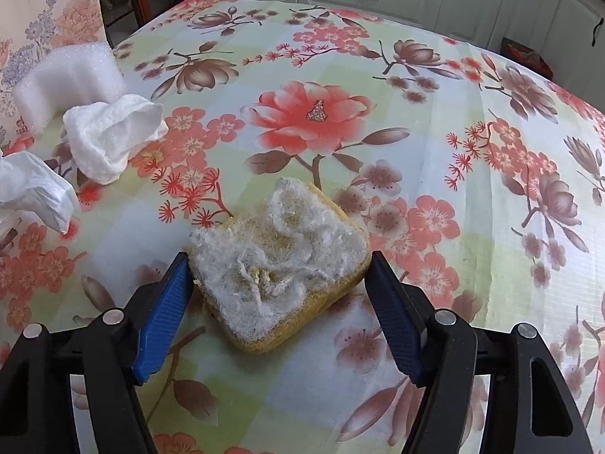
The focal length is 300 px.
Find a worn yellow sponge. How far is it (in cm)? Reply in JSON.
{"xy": [278, 266], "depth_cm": 10.1}
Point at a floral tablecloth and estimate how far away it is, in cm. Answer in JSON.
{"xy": [473, 154], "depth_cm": 16.6}
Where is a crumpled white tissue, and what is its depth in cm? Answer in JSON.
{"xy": [108, 139], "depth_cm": 14.0}
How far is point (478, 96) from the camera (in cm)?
20.1
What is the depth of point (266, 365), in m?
0.11
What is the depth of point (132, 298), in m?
0.08
